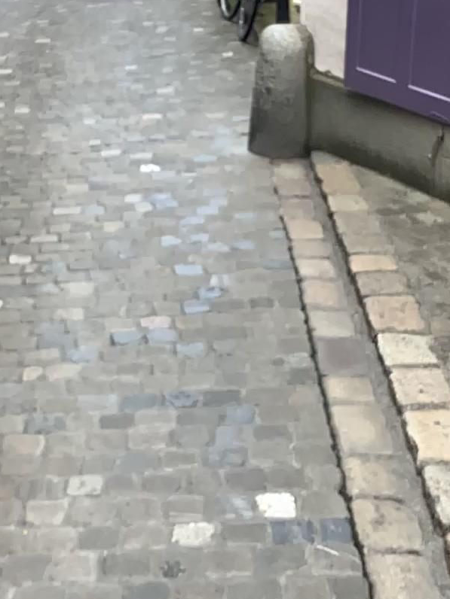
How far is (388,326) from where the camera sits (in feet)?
11.6

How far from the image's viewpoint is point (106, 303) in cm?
381

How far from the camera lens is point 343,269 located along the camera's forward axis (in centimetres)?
397

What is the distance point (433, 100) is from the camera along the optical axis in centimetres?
443

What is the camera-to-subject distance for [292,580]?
2.48 metres

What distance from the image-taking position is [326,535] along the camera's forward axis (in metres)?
2.62

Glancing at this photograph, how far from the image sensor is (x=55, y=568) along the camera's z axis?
98.8 inches

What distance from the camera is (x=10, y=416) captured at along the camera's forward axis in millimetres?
3125

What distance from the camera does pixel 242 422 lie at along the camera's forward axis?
10.1ft
